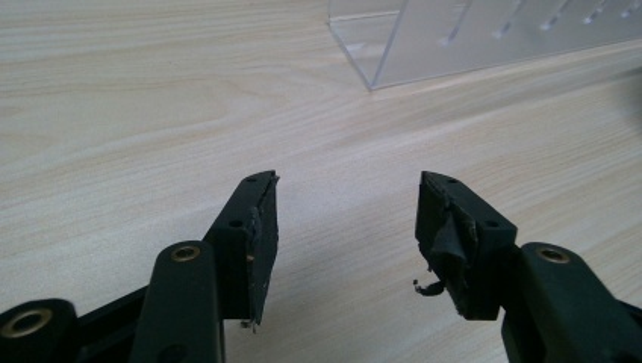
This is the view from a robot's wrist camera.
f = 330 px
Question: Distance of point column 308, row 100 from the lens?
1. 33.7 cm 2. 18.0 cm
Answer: 2

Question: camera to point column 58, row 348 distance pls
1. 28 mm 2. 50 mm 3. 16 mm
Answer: 2

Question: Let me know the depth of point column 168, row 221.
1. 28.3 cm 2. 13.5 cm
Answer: 2

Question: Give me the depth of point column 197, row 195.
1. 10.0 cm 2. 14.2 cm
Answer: 2

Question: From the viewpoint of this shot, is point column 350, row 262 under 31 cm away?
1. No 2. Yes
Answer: 2

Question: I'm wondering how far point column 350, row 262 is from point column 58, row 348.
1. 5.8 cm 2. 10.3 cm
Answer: 2

